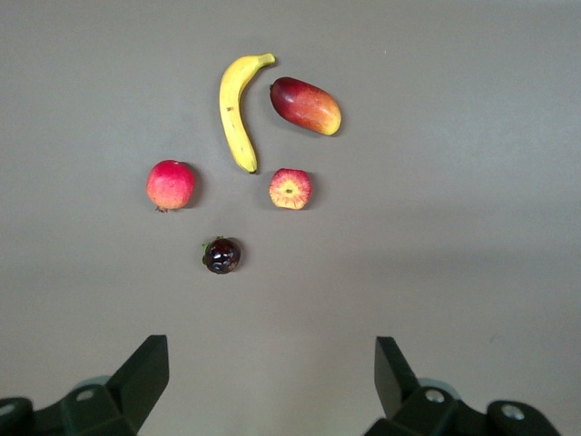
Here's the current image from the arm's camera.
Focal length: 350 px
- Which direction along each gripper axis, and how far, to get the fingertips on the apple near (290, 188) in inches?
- Right by 0.2 inches, then up by 3.1 inches, then forward by 15.2 inches.
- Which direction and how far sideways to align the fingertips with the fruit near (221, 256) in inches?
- Left by 4.2 inches.
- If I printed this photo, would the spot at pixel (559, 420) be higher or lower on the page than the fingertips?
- Lower.
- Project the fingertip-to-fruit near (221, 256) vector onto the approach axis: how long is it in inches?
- Around 16.3 inches.
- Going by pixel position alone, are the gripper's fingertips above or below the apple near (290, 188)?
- Below.
